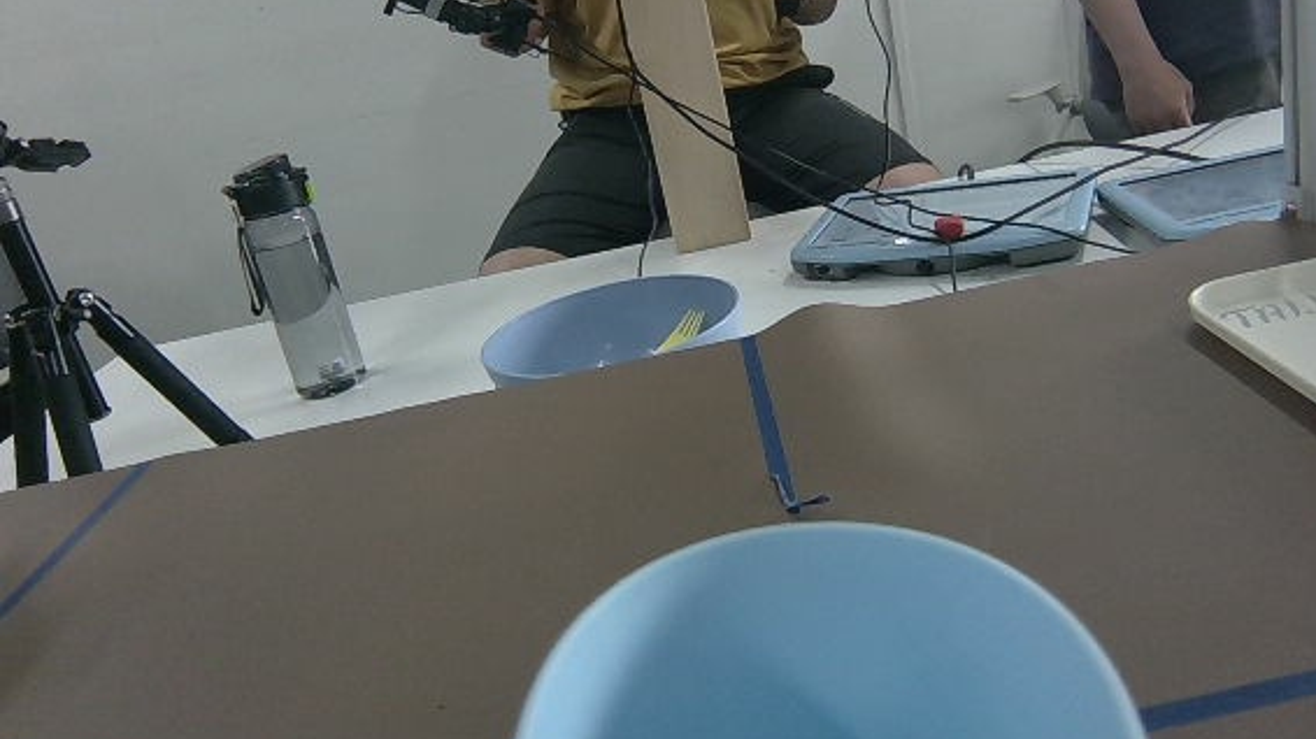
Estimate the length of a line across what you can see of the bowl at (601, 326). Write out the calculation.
Actual size ~ 19.6 cm
Edge pixels: (483, 353), (739, 295)
Size in the image = sqrt((739 - 483)**2 + (353 - 295)**2) = 262 px
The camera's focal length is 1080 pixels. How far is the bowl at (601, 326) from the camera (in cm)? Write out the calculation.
Depth = focal length * actual size / size in the image = 1080 * 19.6 / 262 = 80.8 cm
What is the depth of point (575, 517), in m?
0.525
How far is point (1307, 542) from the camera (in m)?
0.397
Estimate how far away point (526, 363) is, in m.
0.823
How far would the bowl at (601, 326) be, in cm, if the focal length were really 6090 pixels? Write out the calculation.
Depth = focal length * actual size / size in the image = 6090 * 19.6 / 262 = 455.6 cm
